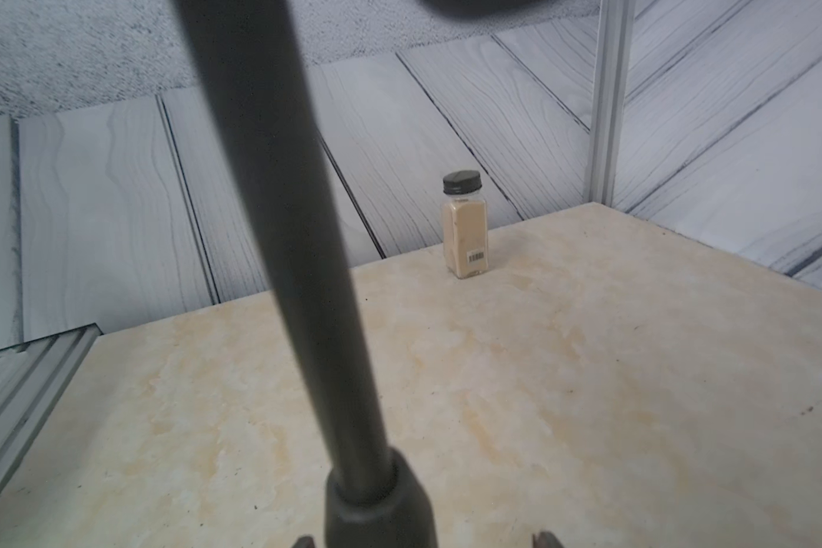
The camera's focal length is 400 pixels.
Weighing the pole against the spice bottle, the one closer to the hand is the pole.
